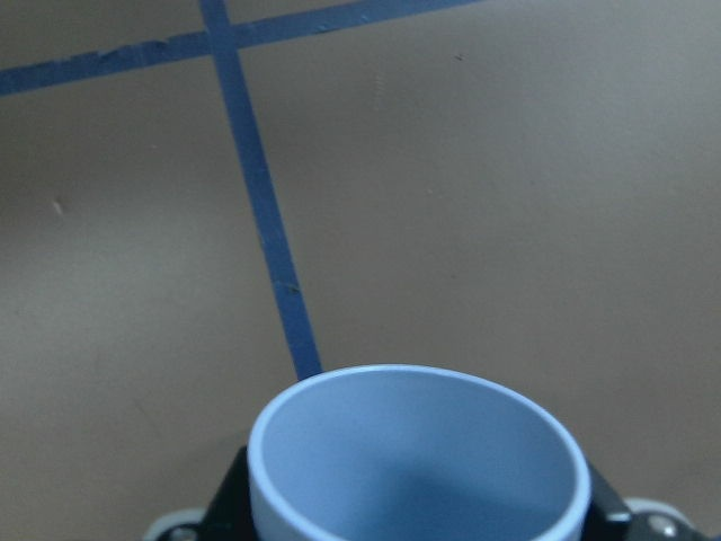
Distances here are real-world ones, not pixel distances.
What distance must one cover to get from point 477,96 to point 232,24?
0.335 feet

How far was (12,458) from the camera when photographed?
18.7 cm

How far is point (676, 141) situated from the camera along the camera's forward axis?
0.725 ft

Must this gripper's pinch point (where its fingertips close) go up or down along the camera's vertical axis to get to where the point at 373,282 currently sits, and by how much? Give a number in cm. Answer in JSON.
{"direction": "up", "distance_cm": 5.4}

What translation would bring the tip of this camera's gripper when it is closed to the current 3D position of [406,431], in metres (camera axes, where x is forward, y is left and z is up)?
(-0.003, -0.001, 0.010)

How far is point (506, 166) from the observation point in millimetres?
213

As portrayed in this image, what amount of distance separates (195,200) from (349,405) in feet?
0.33

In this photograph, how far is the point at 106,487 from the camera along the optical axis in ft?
0.62

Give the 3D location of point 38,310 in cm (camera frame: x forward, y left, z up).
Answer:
(19.2, 11.9, -1.4)

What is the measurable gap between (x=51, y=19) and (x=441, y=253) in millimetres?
176

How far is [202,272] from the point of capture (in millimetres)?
199

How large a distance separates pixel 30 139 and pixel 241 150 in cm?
7.9

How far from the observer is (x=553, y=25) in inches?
8.67

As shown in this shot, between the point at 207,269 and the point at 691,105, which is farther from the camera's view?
the point at 691,105

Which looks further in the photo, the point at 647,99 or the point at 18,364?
the point at 647,99

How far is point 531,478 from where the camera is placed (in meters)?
0.14

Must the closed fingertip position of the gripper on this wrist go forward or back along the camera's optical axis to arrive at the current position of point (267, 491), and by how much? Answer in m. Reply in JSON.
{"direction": "back", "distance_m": 0.027}

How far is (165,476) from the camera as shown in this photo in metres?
0.19

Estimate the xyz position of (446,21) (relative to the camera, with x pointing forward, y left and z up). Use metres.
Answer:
(0.216, -0.035, 0.103)

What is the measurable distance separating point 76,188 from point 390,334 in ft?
0.43

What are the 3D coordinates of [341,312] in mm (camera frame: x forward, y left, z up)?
(202, 8, -16)

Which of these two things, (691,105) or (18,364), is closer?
(18,364)

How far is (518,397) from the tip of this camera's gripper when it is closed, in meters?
0.05

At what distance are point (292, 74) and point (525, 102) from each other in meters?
0.10

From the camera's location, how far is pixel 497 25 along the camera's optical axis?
218 mm
